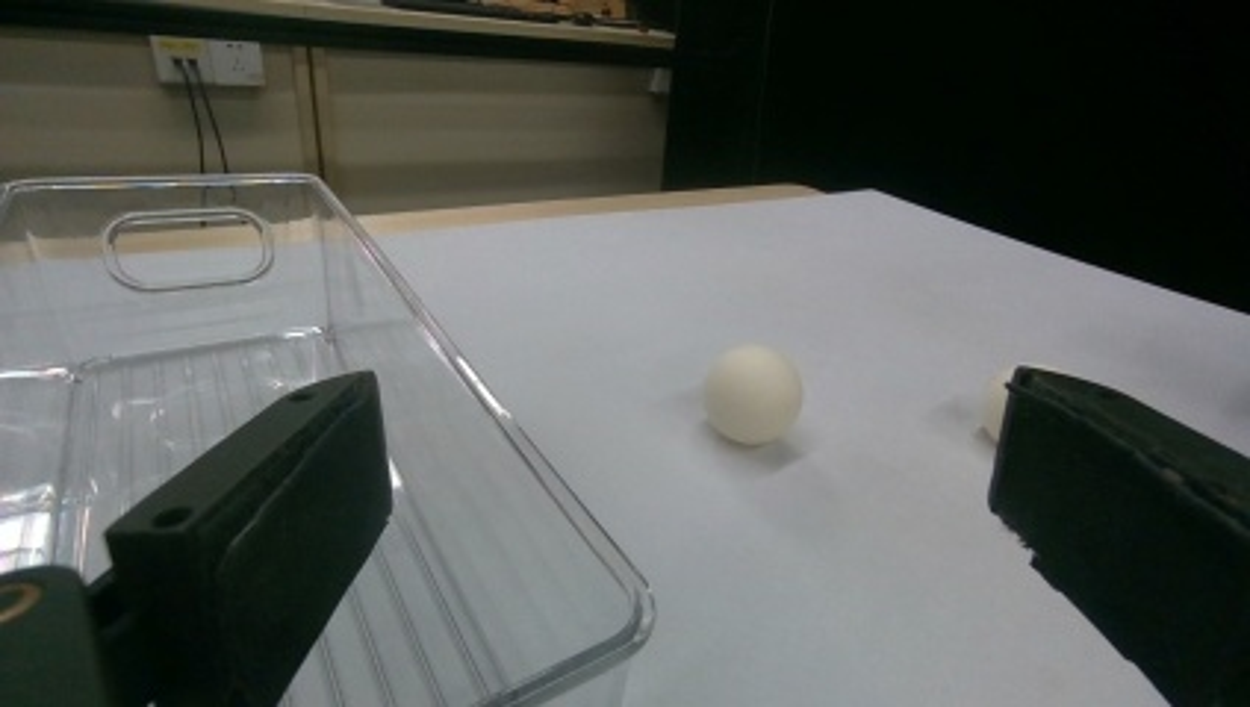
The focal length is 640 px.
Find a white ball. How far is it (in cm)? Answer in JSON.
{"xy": [753, 387], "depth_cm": 24.3}
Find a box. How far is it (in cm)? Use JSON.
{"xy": [201, 290], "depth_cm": 26.7}
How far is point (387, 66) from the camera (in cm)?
137.4
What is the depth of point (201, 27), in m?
1.141
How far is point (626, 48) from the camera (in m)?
1.484
